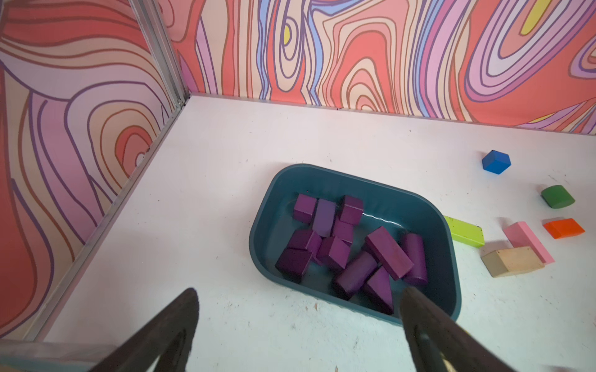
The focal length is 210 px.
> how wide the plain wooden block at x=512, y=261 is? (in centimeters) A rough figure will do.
3 centimeters
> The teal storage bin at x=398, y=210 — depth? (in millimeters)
323 millimeters
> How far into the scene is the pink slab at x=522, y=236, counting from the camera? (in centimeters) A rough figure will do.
32 centimeters
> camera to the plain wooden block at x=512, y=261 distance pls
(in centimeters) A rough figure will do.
29 centimeters
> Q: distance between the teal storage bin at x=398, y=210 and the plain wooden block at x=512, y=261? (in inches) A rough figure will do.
6 inches
